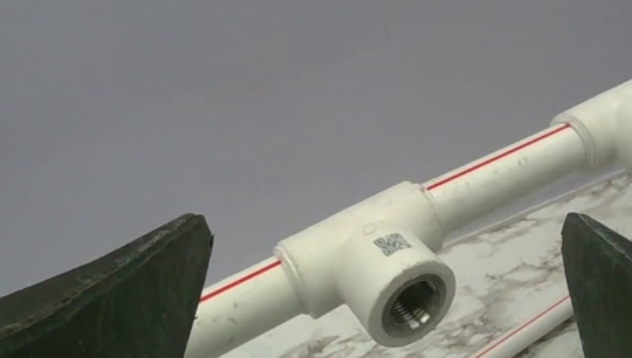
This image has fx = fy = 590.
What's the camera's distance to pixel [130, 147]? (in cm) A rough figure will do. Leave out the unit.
65
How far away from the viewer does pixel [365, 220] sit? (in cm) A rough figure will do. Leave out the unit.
24
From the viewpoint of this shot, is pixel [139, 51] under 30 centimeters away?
No
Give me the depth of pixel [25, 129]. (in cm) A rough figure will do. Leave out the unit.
61
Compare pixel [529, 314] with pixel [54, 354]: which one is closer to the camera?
pixel [54, 354]
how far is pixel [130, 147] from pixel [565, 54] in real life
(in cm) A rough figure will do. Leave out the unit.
55
